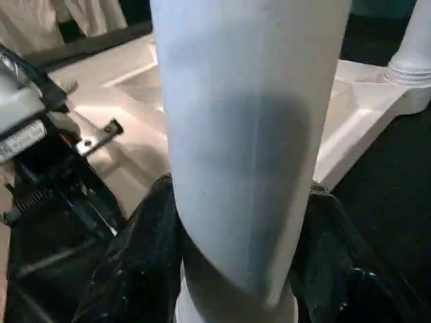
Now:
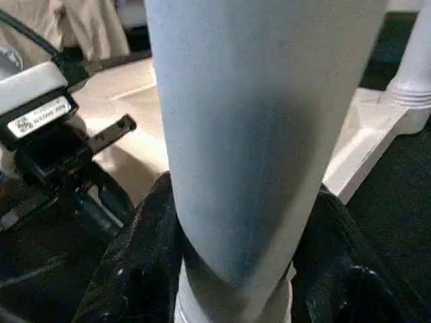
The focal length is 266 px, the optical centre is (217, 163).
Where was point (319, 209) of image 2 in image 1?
on the gripper
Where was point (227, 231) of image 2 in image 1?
moved
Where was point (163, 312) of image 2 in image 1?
on the gripper
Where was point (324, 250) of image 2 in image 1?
on the gripper
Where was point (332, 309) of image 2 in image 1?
on the gripper
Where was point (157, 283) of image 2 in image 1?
on the gripper
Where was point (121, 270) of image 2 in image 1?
on the gripper
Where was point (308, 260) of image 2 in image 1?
on the gripper
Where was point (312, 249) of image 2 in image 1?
on the gripper
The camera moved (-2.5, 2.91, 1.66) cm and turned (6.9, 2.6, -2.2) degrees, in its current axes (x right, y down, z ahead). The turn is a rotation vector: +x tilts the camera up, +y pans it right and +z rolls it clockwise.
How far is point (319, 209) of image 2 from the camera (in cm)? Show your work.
Same point in image 1: it moves with the camera, so can't triangulate
Depth: about 7.7 cm
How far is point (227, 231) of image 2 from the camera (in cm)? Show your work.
Same point in image 1: it moved, so can't triangulate
Depth: about 6.7 cm
